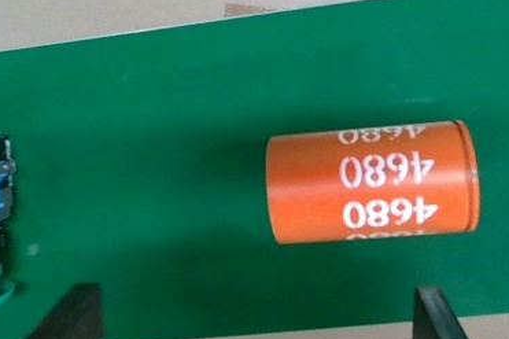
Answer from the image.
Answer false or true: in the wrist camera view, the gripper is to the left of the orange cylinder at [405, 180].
true
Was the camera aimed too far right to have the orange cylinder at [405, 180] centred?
no
